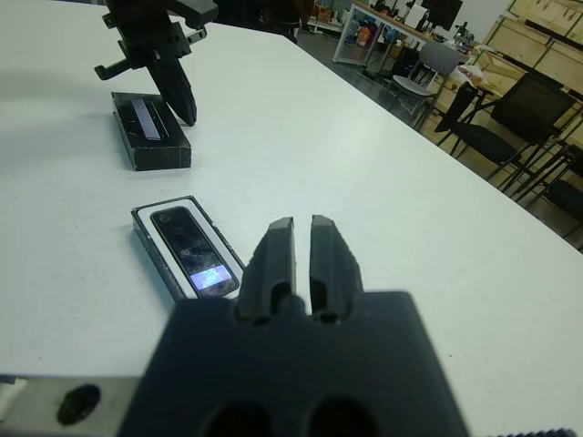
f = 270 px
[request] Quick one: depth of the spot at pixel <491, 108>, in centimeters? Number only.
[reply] 264.7
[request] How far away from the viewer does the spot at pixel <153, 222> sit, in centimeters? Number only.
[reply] 20.6
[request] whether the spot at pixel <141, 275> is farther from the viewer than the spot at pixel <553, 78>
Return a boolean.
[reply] false
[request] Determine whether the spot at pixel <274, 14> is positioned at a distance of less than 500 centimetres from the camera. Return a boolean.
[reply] true
